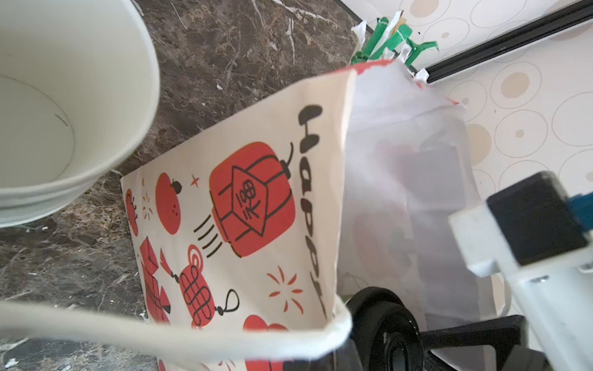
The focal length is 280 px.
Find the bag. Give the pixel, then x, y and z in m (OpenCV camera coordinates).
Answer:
[237, 228], at (-0.025, 0.018, 0.126)

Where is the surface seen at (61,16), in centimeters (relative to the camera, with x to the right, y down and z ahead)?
(-9.5, -6.5, 13.3)

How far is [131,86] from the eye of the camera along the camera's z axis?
12.9 cm

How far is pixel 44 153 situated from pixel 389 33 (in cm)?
26.9

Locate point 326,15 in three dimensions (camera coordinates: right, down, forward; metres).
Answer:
(0.057, -0.282, 0.512)

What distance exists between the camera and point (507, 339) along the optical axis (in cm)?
15.1

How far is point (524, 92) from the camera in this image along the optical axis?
1.962 feet

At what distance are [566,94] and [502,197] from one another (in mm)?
674

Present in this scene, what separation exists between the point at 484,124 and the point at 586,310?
2.268 ft

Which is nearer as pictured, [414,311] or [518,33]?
[414,311]

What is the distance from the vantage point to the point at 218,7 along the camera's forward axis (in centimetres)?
37.4

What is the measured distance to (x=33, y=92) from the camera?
0.594ft

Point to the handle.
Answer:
(149, 332)

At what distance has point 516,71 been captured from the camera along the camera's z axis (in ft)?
2.030

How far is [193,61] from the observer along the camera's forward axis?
1.132ft

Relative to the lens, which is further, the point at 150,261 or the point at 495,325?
the point at 150,261

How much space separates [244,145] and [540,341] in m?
0.138

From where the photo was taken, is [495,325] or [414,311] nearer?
[495,325]

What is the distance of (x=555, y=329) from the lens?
0.097 metres
